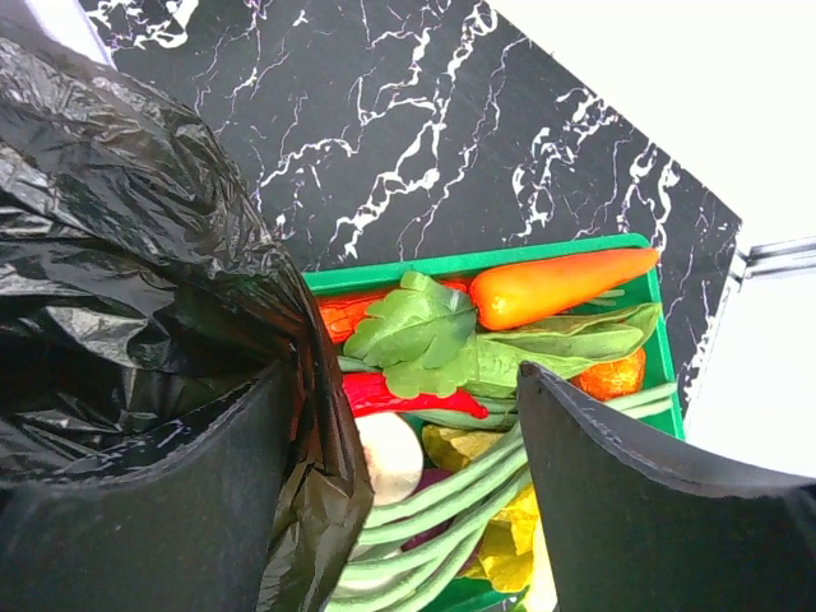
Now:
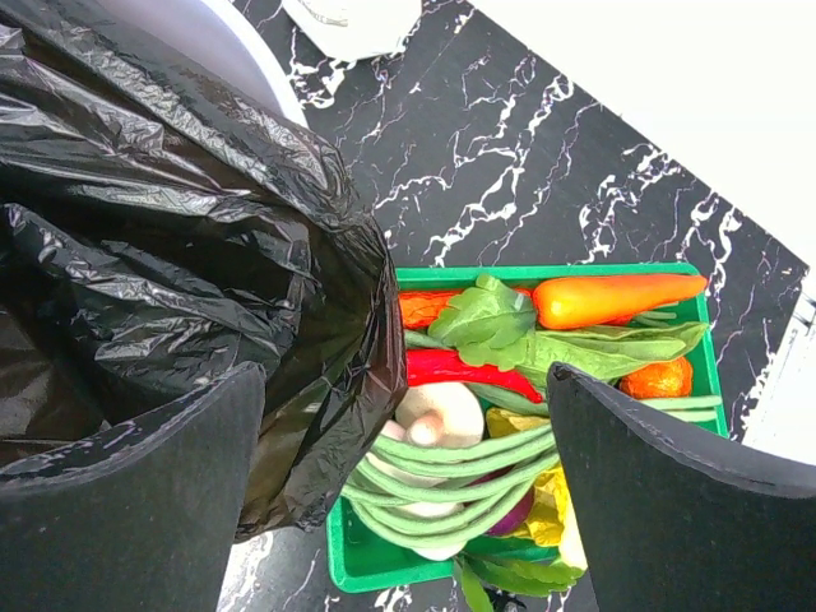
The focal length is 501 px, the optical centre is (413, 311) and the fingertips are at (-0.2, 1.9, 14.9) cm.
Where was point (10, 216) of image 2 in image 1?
out of view
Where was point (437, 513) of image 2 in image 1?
[378, 584]
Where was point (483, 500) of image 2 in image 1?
[431, 561]
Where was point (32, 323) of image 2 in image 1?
out of view
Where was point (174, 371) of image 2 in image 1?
out of view
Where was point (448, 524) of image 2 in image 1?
[391, 598]
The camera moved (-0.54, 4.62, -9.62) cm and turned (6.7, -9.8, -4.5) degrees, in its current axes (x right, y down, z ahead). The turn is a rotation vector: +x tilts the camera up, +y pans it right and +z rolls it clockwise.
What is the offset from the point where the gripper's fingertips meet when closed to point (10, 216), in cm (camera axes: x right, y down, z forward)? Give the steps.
Match in image 1: out of view, so can't triangulate
Estimated depth ≈ 16.7 cm
Right of the camera ≈ -13.6 cm
Down from the camera ≈ -3.2 cm
Offset = (right, down, depth) - fingertips = (-13.6, -3.2, 16.7) - (-0.2, 1.9, 14.9) = (-13.4, -5.1, 1.8) cm
If I closed now, would that point be between the fingertips? no
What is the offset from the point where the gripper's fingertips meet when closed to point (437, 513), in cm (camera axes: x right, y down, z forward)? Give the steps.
Match in image 1: (378, 584)
Lens distortion: small
With the camera's turn undone = (378, 584) rotated by (-6.7, 9.8, 4.5) degrees = (439, 665)
Disparity in y = 665 - 513 = 152 px
Pixels from centre = 665 - 311 = 354 px
Depth = (focal length * move down - pixels from centre * move ahead) / disparity = (501 * 4.62 - 354 * (-9.62)) / 152 = (2314.62 - (-3405.48)) / 152 = 5720.1 / 152 = 37.6 cm
Right of the camera = (x - centre x) * depth / focal length = (437 - 413) * 37.6 / 501 = 1.8 cm
Down from the camera = (y - centre y) * depth / focal length = (513 - 311) * 37.6 / 501 = 15.2 cm
Offset = (right, down, depth) - fingertips = (1.8, 15.2, 37.6) - (-0.2, 1.9, 14.9) = (2.0, 13.3, 22.7) cm
If I closed now, would that point be between the fingertips? no
